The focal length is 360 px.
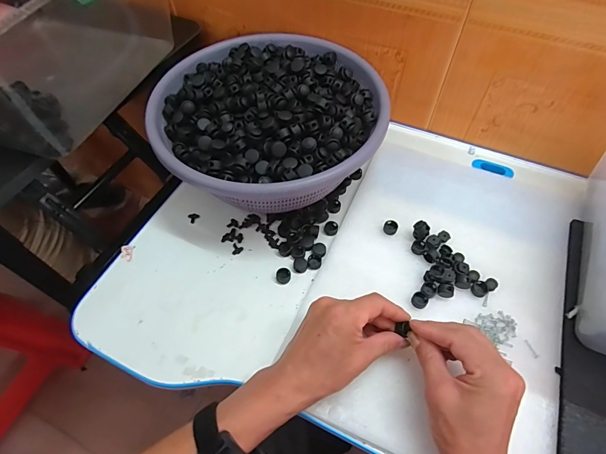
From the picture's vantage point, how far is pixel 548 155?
518 millimetres

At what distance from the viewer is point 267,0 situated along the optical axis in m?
0.529

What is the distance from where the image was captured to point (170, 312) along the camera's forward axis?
1.363 feet

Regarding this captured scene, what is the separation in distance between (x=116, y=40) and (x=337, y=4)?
1.016 ft

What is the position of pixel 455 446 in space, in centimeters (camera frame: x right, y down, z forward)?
(11.8, 17.1, 27.9)

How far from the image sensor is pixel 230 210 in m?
0.483

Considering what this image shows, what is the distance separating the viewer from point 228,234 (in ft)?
1.536

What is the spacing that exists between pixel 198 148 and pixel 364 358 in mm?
290

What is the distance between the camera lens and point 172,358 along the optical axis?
38.5 cm

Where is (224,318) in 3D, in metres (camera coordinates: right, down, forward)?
(-0.090, 0.105, 0.411)

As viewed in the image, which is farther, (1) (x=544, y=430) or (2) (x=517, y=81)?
(2) (x=517, y=81)

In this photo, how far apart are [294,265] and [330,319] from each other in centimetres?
13.2

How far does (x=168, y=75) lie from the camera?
0.474 meters

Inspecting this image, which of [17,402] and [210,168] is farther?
[17,402]

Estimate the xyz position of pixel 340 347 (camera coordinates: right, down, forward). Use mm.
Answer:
(33, 104, 311)

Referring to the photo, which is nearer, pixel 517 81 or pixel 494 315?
pixel 494 315

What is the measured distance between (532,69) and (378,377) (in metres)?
0.405

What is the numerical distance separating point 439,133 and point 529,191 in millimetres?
156

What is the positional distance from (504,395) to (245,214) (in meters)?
0.343

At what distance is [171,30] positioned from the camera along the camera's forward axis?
0.518m

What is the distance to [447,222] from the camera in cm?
46.4

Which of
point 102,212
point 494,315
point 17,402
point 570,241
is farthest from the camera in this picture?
point 102,212

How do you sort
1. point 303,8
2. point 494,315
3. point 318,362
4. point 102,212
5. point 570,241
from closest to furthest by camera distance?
point 318,362
point 494,315
point 570,241
point 303,8
point 102,212
